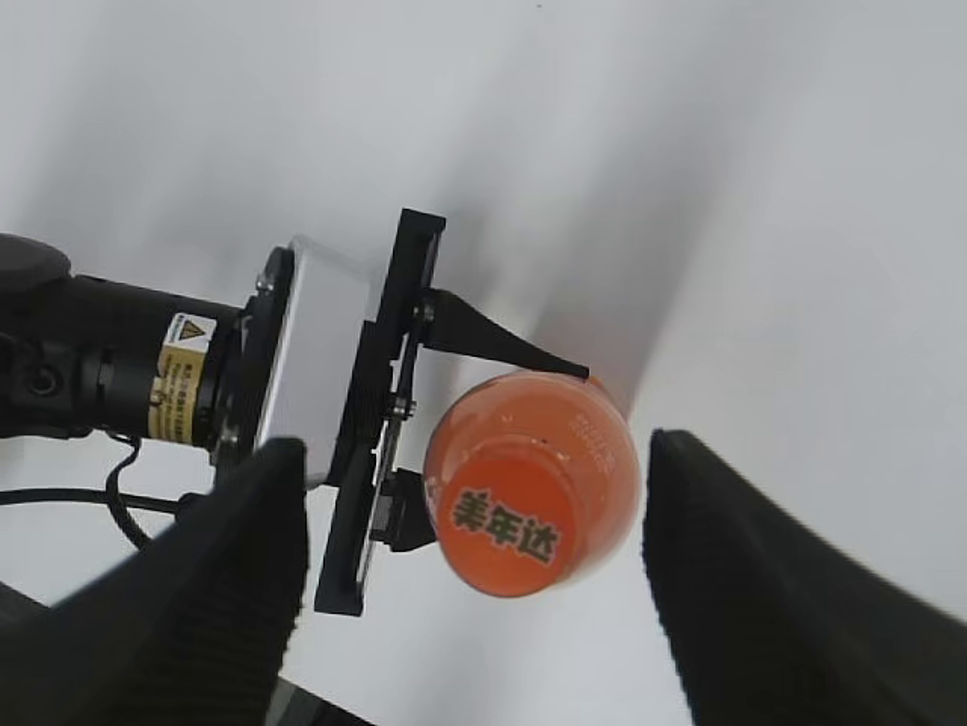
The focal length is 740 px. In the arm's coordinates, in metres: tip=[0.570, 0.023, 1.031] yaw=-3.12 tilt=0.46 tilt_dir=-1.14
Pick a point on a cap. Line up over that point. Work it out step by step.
Cap: pixel (522, 516)
Going straight down, the gripper lands at: (503, 462)
Error right in the picture ≈ 0.004 m
Error up in the picture ≈ -0.011 m
Picture right, in the arm's axes = (cos(yaw), sin(yaw)) = (cos(-3.12), sin(-3.12)) = (-1.000, -0.022)
Picture up, in the arm's axes = (-sin(yaw), cos(yaw)) = (0.022, -1.000)
Move = error right · picture right + error up · picture up = 0.004 · (-1.000, -0.022) + (-0.011) · (0.022, -1.000) = (-0.004, 0.011) m
New position = tip + move = (0.570, 0.023) + (-0.004, 0.011) = (0.566, 0.034) m
Distance to move = √((-0.004)² + 0.011²) = 0.012 m
Lined up already (within 0.02 m)? 0.012 < 0.02, so yes
